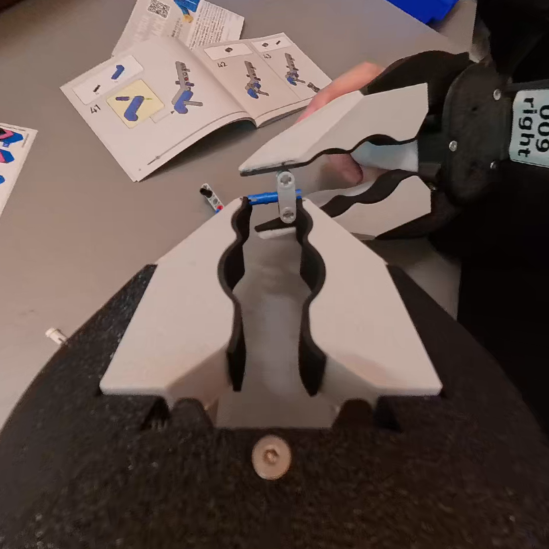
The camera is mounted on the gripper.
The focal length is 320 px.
Prompt: Quick one: depth of the grey table near x=57, y=268?
Response: 19.5 cm

Prompt: I'm wondering how far the open instruction booklet near x=182, y=102 is from the surface at x=369, y=259.
Response: 22.1 cm

Prompt: How far is the surface at x=369, y=259 from me, looking through this camera?
Response: 9.9 cm

Prompt: how far apart the surface at x=145, y=126 and the grey table near x=57, y=268
Response: 12.1 cm

Prompt: From where this photo was taken, how far away is the open instruction booklet near x=182, y=102?
Response: 24.1 cm

